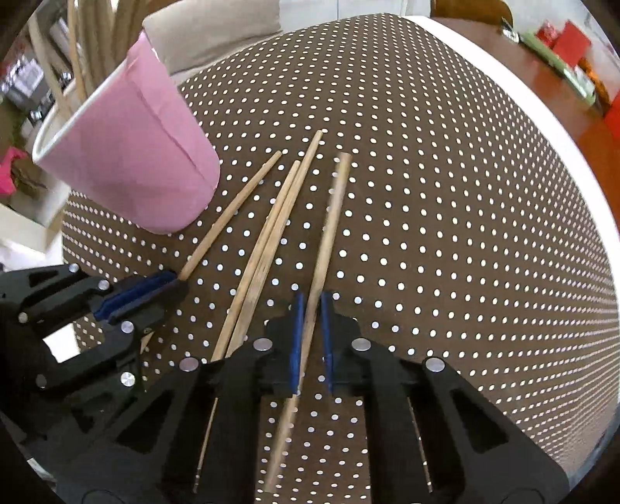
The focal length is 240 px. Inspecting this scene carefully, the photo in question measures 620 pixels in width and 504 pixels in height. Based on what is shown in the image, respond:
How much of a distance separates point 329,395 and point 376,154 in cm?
15.4

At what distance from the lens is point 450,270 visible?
129 millimetres

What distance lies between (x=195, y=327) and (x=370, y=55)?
28.1 centimetres

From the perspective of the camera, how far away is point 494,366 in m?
0.108

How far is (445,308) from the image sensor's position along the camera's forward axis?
12.3 centimetres

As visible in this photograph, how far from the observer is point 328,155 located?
6.03 inches

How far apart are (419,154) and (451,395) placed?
5.95 inches

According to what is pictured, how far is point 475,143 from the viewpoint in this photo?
153 millimetres

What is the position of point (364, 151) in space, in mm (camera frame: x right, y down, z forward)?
(36, -59, 153)

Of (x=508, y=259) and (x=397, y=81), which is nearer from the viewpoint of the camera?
(x=508, y=259)

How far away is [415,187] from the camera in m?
0.144

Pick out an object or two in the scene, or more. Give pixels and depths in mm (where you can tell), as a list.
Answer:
- brown polka-dot tablecloth (446,202): 141 mm
- pink paper cup (132,163)

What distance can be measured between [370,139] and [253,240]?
4.19 inches

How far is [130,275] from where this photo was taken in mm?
139

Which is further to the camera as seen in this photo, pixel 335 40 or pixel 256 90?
pixel 335 40

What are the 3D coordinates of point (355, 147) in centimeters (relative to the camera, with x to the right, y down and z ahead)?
(3.0, -6.2, 15.4)

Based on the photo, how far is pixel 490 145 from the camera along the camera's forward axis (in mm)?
154

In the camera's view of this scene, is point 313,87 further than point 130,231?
Yes
